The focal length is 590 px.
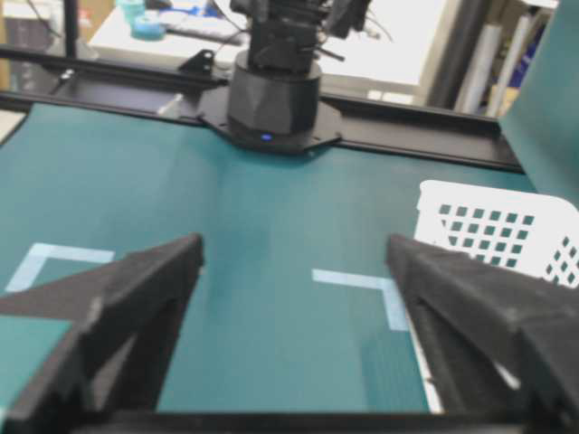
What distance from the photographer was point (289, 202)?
0.691m

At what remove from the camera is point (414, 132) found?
0.941 meters

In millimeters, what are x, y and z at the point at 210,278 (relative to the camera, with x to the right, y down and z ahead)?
(-71, 49, 553)

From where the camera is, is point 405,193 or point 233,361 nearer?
point 233,361

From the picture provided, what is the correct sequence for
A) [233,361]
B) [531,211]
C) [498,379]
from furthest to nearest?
[531,211] > [233,361] > [498,379]

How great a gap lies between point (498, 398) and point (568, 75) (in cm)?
78.6

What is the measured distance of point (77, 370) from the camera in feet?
0.280

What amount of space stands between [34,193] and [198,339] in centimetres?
27.0

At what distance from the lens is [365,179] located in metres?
0.767

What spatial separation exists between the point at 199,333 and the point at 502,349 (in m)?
0.419

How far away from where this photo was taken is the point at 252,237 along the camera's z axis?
24.36 inches

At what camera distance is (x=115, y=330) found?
99 mm

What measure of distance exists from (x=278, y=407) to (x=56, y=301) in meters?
0.366

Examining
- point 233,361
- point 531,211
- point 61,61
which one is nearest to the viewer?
point 233,361

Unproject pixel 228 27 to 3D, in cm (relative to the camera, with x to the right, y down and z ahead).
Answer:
(-13.8, -47.5, 141.1)

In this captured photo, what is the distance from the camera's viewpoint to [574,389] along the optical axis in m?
0.077

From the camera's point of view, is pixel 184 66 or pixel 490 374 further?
pixel 184 66

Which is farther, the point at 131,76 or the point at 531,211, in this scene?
the point at 131,76

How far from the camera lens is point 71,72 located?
941 millimetres

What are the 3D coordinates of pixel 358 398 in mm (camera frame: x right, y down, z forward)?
(57, 135, 460)

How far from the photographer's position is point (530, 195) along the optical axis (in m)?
0.525

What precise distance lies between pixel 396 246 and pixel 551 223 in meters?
0.435
